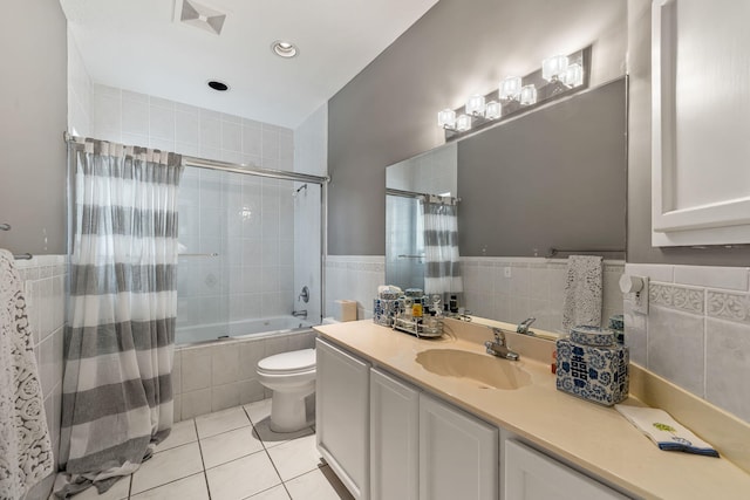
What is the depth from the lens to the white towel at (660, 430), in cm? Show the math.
Edges: (614, 406), (719, 456)
Actual size parallel to the image plane: about 27.4 cm
Size in pixels = sqrt((719 - 614)^2 + (456 - 406)^2) = 116 px
Focal length: about 300 px
Depth = focal length * actual size / size in pixels = 300 * 27.4 / 116 = 70.9 cm
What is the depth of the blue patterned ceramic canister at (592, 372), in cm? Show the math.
Edges: (555, 374), (628, 374)
Actual size parallel to the image plane: about 21.5 cm
Size in pixels = 628 - 555 = 73 px
Depth = focal length * actual size / size in pixels = 300 * 21.5 / 73 = 88.4 cm
